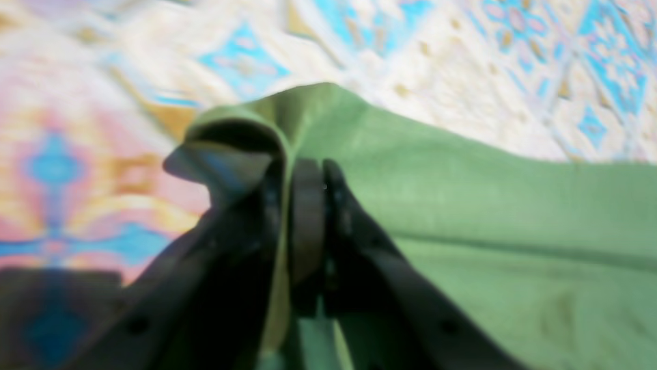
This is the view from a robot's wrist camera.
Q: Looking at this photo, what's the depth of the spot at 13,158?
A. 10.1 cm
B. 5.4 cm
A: A.
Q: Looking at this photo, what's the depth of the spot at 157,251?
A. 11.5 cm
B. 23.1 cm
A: A.
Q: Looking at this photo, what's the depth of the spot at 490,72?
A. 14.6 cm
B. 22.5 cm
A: B.
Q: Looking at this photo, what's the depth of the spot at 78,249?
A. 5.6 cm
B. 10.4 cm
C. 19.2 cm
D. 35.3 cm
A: B.
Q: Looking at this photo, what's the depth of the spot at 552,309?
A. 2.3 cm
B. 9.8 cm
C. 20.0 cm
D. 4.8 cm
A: C.
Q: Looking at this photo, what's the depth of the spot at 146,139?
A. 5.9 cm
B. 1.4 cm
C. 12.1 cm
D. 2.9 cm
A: C.
